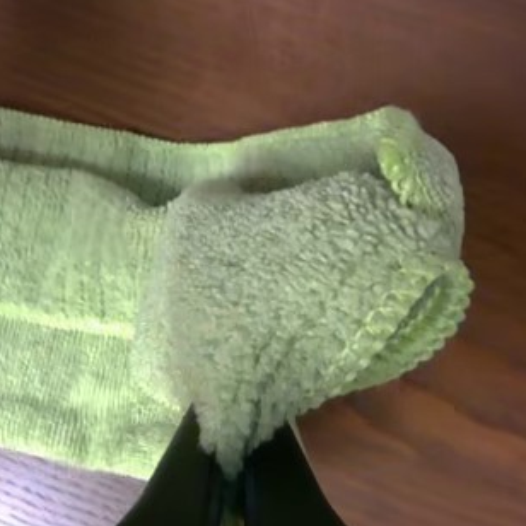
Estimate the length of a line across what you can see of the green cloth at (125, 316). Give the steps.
Real span: about 13.4 cm
Edges: (124, 473), (128, 133)
Span in the image = sqrt((128 - 124)^2 + (473 - 133)^2) = 340 px
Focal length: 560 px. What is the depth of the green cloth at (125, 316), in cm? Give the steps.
Depth = focal length * real span / span in the image = 560 * 13.4 / 340 = 22.1 cm
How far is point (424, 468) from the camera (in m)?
0.206
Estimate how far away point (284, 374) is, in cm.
8.0
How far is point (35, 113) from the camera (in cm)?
24.0
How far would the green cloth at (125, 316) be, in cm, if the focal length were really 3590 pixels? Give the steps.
Depth = focal length * real span / span in the image = 3590 * 13.4 / 340 = 141.5 cm
